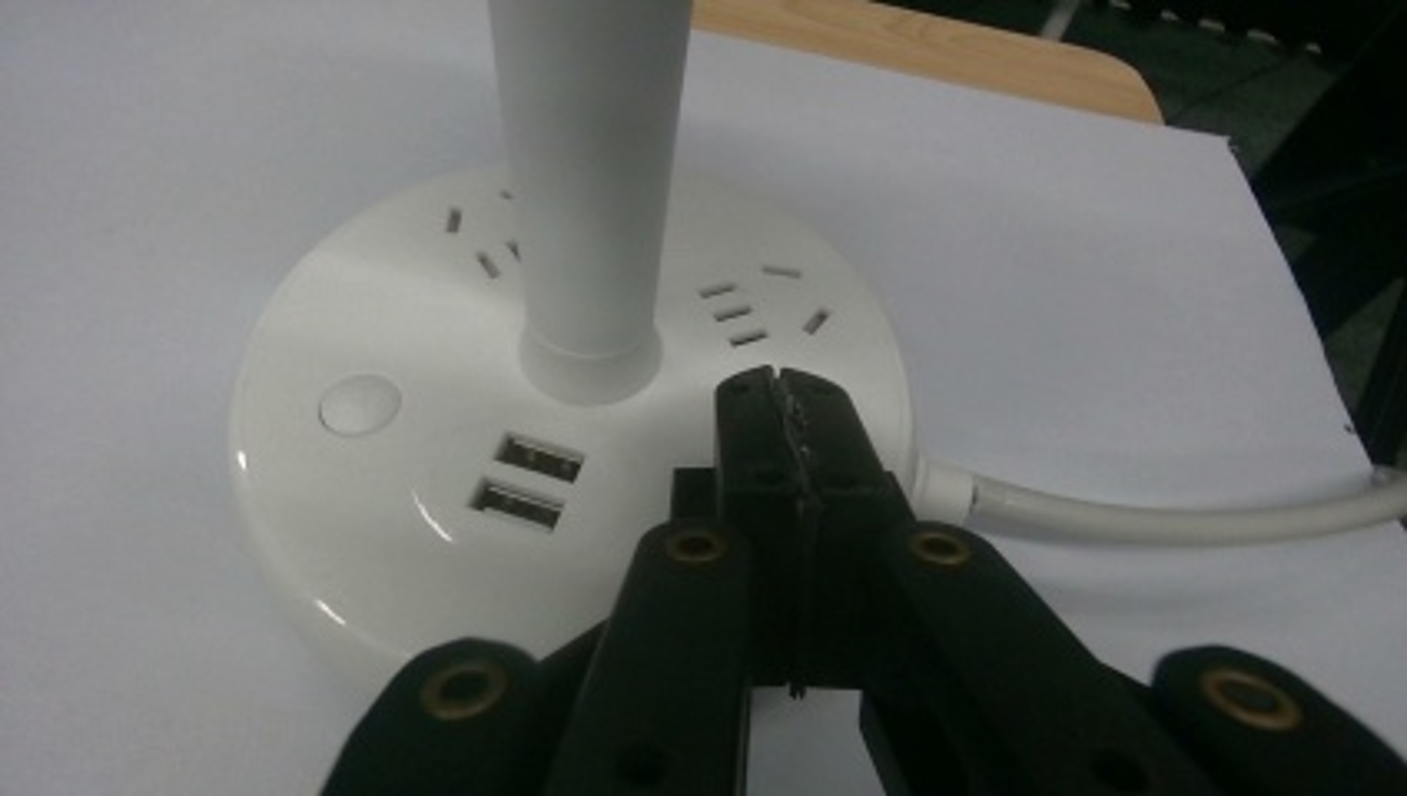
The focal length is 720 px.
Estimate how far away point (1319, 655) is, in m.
0.145
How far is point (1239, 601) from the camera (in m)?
0.151
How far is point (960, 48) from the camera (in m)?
0.320
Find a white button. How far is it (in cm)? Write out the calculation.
Pixel: (360, 402)
Edges: (320, 406), (399, 406)
Size in the image = 399 − 320 = 79 px
Physical size ≈ 1.2 cm
Distance from the camera = focal length × physical size ÷ size in the image = 720 × 1.2 ÷ 79 = 10.9 cm
